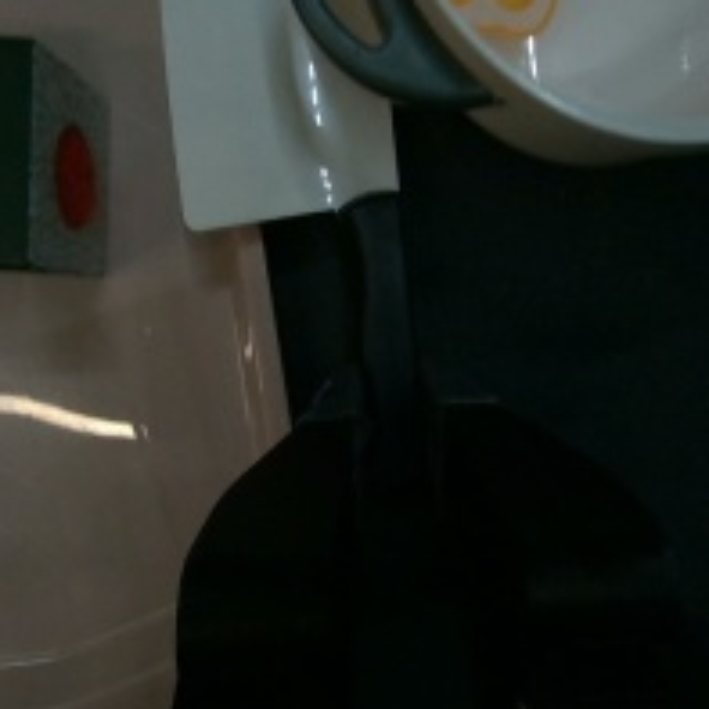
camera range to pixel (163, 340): 15.7 cm
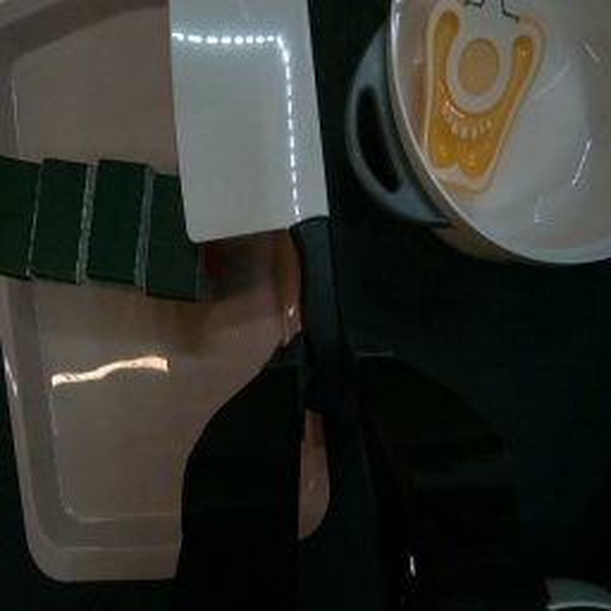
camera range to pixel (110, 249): 14.7 cm
